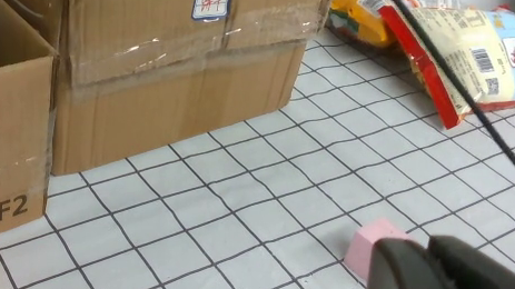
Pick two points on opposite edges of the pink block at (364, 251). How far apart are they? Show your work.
Real span ≈ 4.8 cm
Edges: (349, 267), (393, 225)
Span in pixels = √((393 − 349)² + (267 − 225)²) = 61 px
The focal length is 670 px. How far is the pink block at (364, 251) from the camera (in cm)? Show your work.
Depth = focal length × real span / span in pixels = 670 × 4.8 / 61 = 52.7 cm
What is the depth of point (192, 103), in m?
0.62
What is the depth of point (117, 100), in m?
0.55
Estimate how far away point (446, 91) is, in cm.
73.2
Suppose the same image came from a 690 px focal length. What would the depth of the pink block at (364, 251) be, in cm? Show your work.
Depth = focal length × real span / span in pixels = 690 × 4.8 / 61 = 54.3 cm
